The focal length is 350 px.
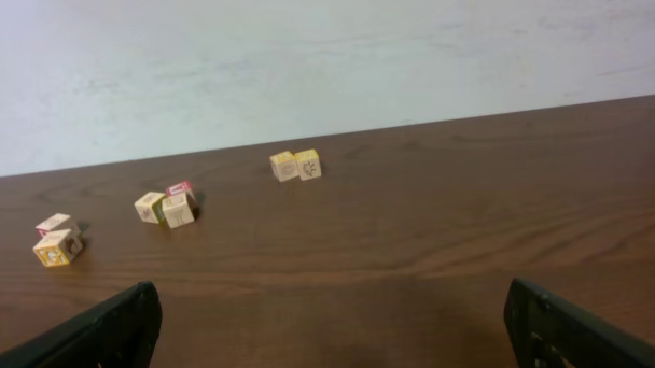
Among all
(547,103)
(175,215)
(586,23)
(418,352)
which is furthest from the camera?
(547,103)

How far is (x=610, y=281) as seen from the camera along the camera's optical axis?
27.6 cm

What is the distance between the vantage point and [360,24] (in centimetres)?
51.1

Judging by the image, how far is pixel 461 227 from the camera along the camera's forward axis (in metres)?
0.355

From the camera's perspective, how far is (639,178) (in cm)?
38.1

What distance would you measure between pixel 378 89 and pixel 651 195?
1.184ft

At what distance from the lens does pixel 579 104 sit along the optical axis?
0.560 m

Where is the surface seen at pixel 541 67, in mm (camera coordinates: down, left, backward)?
(-180, -329, -534)

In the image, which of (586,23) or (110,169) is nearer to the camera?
(586,23)

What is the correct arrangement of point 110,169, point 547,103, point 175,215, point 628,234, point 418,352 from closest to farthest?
point 418,352 < point 628,234 < point 175,215 < point 547,103 < point 110,169

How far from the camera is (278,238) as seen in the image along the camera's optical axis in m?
0.385

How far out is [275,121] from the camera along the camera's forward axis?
0.595 meters

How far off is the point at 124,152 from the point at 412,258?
1.850 ft

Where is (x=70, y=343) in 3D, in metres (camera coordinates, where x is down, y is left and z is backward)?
(0.030, 0.048, -0.064)

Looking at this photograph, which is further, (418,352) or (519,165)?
(519,165)

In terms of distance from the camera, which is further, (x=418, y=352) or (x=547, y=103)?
(x=547, y=103)

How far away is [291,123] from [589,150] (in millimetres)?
429

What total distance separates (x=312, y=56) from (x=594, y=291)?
1.476 ft

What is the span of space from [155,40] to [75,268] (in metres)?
0.349

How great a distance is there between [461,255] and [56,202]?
0.589 meters

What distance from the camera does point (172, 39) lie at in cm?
53.2

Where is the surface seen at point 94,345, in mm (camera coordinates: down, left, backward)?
(33, 48, -70)

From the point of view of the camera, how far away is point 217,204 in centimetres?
46.4
